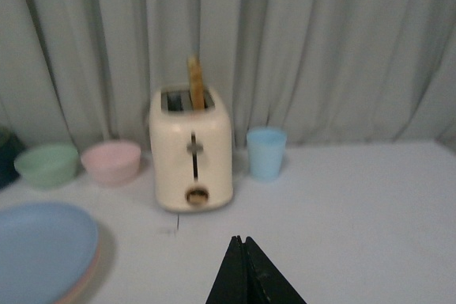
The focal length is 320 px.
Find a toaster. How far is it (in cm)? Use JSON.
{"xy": [190, 139], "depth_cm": 45.2}
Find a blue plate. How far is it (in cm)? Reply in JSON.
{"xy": [17, 259], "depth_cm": 44.4}
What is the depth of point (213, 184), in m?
0.497
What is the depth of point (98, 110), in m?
0.650
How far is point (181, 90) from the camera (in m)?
0.599
